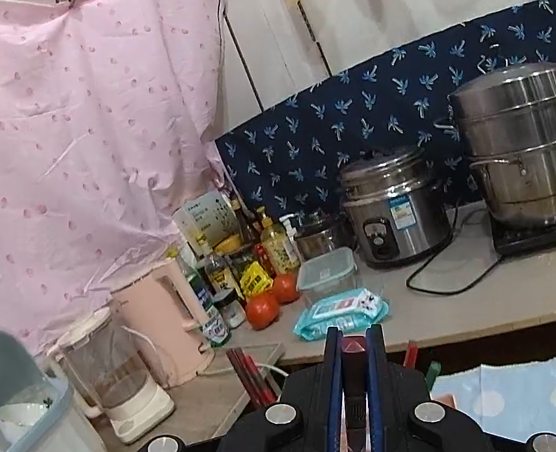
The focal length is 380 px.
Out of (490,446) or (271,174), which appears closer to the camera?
(490,446)

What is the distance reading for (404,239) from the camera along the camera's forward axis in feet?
2.79

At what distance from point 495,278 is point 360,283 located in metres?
0.34

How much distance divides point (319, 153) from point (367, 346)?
3.696 feet

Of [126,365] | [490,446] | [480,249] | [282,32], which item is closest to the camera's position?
[490,446]

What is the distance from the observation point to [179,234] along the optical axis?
120.2 cm

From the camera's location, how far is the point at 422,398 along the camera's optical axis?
0.08 m

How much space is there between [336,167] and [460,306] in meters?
0.68

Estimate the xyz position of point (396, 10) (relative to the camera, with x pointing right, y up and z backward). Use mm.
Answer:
(335, 680, -1012)

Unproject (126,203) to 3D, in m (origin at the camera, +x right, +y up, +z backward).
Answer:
(-0.423, 0.064, -1.001)

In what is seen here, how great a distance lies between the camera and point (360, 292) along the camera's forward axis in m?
0.76

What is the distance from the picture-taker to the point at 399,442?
0.07 metres

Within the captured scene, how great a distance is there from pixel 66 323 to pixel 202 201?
2.125 feet

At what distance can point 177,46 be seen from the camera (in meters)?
1.16

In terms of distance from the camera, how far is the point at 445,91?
3.074 feet

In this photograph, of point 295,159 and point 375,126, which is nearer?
point 375,126

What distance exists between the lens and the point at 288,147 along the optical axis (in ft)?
4.05
